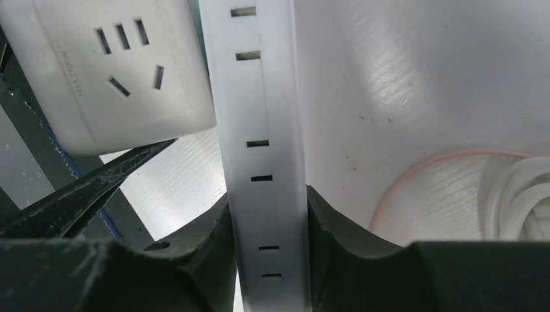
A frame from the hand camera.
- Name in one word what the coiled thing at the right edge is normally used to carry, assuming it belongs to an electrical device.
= Electricity
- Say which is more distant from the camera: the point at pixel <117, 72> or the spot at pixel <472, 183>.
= spot at pixel <472, 183>
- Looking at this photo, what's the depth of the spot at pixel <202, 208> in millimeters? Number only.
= 264
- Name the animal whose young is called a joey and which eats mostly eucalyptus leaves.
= The koala
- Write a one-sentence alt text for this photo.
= A long white strip with dark slots lies between black gripper fingers, with a white slotted box on the left and a white coil on the right.
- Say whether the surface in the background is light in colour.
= Yes, the surface in the background is pale grey or white.
